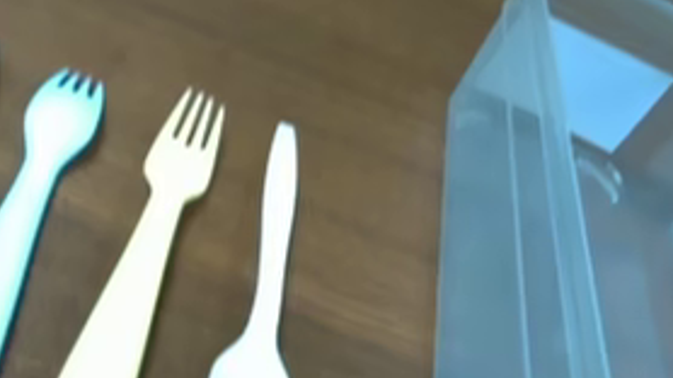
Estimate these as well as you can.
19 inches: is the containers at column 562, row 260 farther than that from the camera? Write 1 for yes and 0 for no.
0
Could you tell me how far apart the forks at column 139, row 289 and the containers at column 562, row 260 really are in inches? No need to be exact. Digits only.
5
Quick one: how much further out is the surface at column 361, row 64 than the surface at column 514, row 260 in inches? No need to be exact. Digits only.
6
